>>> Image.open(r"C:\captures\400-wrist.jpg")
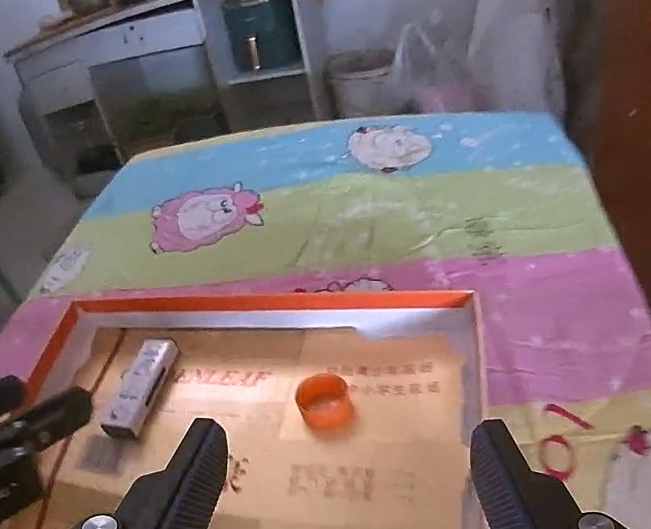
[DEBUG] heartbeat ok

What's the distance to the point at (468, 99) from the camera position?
Approx. 128.6 cm.
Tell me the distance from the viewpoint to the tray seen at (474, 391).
Approx. 25.4 cm.
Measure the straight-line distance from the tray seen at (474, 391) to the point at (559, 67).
Approx. 126.6 cm.
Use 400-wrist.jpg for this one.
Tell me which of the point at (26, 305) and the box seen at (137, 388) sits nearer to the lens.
The box seen at (137, 388).
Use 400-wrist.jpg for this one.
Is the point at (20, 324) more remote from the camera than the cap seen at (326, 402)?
Yes.
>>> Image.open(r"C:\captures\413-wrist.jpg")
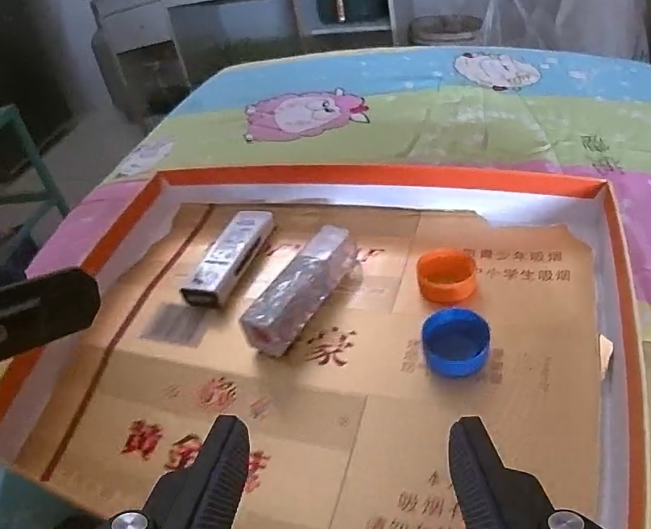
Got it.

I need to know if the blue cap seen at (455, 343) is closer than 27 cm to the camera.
Yes.
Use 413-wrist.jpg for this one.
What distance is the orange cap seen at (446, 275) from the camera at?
Approx. 24.9 cm.
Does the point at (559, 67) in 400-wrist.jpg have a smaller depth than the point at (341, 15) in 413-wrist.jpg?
Yes.
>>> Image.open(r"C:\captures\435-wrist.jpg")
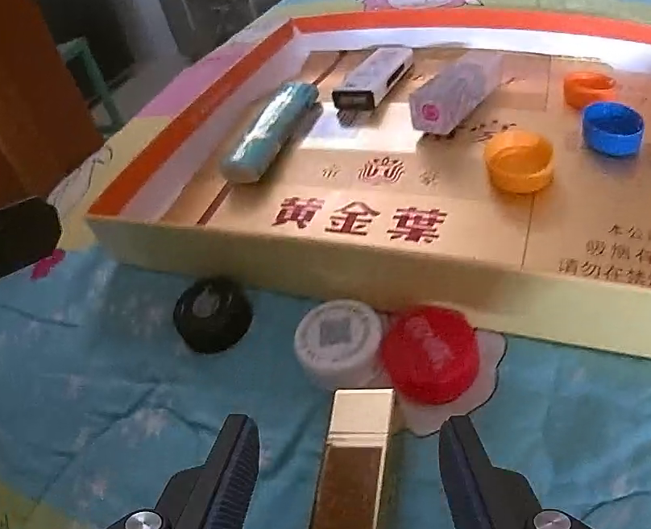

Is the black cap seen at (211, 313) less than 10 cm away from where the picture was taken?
No.
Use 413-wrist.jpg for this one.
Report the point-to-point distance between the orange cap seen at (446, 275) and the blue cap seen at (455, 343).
Approx. 4.9 cm.
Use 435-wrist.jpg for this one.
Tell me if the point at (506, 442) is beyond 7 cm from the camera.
Yes.
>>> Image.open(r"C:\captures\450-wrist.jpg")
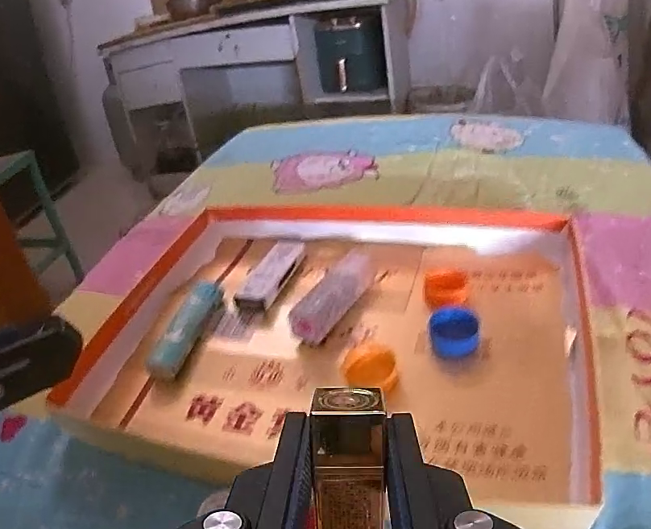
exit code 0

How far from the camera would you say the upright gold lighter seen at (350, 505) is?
Approx. 10.1 cm.
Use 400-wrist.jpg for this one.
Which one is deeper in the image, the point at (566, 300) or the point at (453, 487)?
The point at (566, 300).
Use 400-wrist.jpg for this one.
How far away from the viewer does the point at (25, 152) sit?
Approx. 243.2 cm.
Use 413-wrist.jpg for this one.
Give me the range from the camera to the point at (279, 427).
Approx. 21.0 cm.
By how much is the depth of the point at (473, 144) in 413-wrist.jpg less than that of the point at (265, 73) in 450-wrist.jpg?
165.0 cm.
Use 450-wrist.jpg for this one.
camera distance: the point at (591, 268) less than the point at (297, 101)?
Yes.
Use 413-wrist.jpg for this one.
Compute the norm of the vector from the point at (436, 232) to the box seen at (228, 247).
Approx. 12.1 cm.
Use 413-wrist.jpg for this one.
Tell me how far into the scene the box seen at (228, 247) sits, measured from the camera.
Approx. 29.0 cm.
